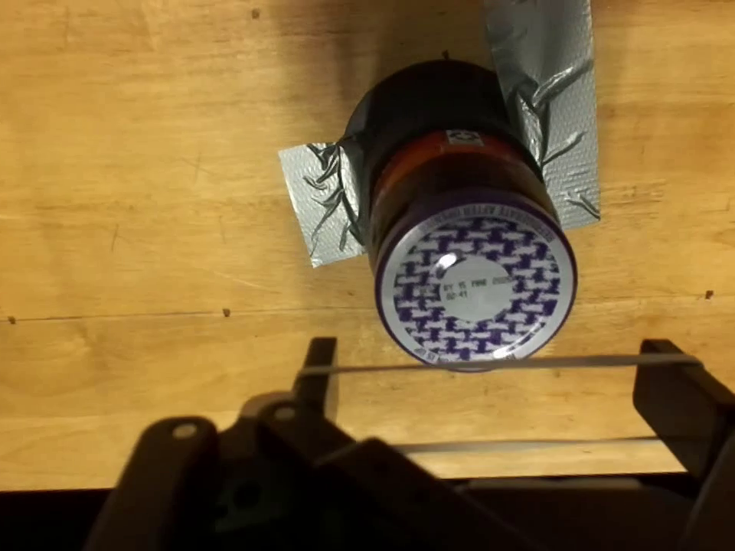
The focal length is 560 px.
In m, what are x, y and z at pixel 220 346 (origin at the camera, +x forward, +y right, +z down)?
(0.357, -0.092, 0.045)

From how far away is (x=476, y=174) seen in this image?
0.182m

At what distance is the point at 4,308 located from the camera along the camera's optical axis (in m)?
0.348

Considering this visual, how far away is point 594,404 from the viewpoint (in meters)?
0.372

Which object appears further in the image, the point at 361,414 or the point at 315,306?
the point at 361,414

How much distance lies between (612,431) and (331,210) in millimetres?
249

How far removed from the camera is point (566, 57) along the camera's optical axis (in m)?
0.268

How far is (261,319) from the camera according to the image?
34.7 centimetres

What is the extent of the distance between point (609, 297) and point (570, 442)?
0.120m

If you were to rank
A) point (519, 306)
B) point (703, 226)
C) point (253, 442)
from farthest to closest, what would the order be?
1. point (703, 226)
2. point (519, 306)
3. point (253, 442)

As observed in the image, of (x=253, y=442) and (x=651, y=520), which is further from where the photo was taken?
(x=253, y=442)

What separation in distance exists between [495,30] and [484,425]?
251mm

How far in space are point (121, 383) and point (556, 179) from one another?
0.299 metres

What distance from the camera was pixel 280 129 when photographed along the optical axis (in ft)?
0.953

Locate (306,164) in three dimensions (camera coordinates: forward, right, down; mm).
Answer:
(298, -32, -58)

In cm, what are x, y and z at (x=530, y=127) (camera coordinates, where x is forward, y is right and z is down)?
(28.1, 8.2, -7.5)

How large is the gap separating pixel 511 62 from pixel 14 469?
0.428 m

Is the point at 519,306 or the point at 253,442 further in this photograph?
the point at 519,306

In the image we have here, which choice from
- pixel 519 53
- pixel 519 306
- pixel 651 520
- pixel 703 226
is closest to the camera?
pixel 651 520

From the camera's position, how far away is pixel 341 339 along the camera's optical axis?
352 mm

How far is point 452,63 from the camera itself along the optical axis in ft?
0.886

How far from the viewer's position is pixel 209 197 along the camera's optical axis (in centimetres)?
31.0

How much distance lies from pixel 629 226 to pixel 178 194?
0.820 feet
